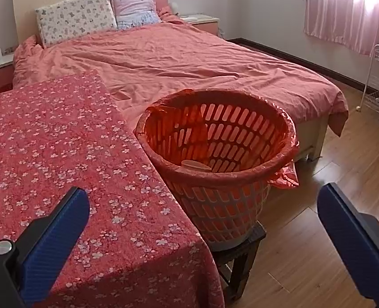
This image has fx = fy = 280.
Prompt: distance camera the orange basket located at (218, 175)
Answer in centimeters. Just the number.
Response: 35.1

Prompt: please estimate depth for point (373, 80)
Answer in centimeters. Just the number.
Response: 185.2

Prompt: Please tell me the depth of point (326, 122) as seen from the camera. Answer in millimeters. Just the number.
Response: 1262

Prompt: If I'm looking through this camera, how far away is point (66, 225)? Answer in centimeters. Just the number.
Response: 9.3

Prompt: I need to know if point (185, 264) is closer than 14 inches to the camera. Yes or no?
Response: Yes.

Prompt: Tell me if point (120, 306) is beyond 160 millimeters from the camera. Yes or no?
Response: Yes.

